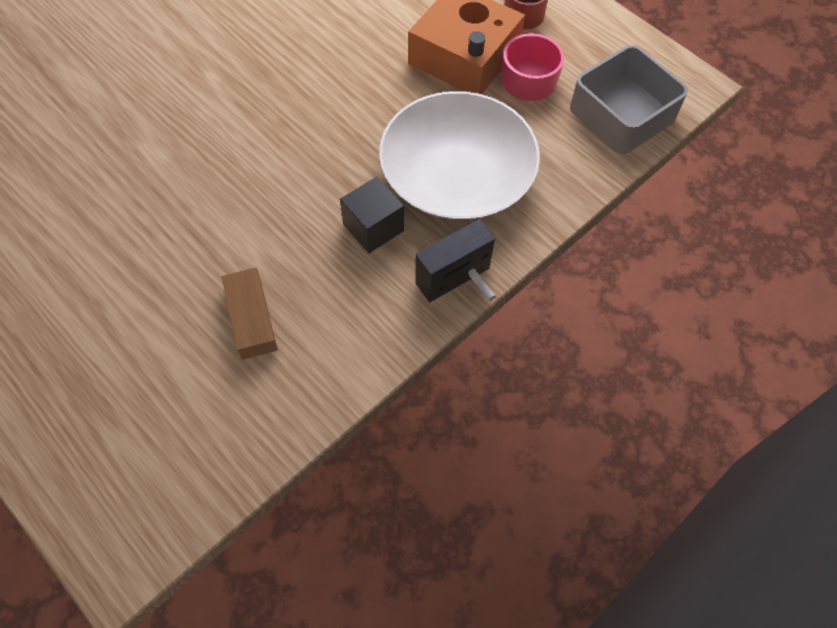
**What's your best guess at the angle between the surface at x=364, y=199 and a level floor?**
0°

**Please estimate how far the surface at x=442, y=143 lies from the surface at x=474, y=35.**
5.2in

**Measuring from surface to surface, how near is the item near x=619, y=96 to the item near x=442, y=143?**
3.3in

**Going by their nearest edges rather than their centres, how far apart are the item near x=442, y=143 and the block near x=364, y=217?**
0.4in

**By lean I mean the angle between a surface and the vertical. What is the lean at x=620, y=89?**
90°

